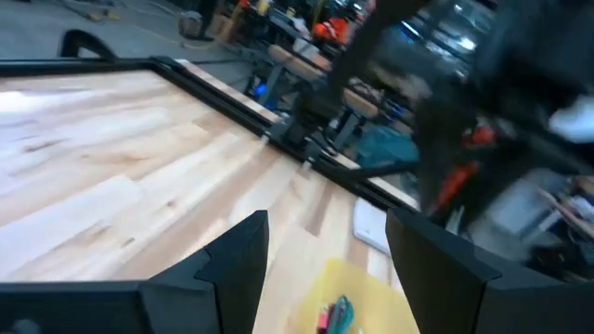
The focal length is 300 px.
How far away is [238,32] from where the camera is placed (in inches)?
183.81

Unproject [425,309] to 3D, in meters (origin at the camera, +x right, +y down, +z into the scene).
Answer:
(0.034, 0.037, 0.080)

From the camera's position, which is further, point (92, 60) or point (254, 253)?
point (92, 60)

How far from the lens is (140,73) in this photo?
2.084 ft

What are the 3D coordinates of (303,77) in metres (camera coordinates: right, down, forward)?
(0.026, -0.596, 1.938)

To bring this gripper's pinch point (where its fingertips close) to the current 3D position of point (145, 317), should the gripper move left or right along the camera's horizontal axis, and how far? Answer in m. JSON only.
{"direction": "left", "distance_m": 0.029}

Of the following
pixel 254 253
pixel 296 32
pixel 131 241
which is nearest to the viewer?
pixel 254 253

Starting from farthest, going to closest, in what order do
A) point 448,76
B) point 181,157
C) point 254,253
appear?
1. point 181,157
2. point 448,76
3. point 254,253

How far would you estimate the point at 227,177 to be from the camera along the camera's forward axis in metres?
0.48

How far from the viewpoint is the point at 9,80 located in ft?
1.35

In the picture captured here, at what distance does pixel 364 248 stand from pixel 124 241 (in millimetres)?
360

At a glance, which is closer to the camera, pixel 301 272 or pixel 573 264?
pixel 301 272

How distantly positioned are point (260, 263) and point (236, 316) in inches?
0.85

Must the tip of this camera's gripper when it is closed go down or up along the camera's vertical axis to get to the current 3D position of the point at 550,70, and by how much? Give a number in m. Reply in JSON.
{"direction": "up", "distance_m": 0.076}

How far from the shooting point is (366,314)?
1.135 ft

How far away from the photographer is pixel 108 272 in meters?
0.27

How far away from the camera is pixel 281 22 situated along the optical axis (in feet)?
13.71

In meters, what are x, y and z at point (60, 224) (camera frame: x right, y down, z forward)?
(-0.227, 0.052, 0.283)

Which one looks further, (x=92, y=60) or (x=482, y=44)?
(x=92, y=60)

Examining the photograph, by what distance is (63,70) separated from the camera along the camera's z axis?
19.17 inches

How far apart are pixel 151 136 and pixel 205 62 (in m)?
3.49

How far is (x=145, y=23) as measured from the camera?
12.206ft

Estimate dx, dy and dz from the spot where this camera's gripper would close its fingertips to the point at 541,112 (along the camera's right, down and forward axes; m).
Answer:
(0.142, -0.055, 0.077)

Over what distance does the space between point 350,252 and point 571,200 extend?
395.3 centimetres

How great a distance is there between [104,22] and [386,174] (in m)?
3.66

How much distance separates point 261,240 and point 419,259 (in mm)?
45

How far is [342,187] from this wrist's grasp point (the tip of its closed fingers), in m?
0.57
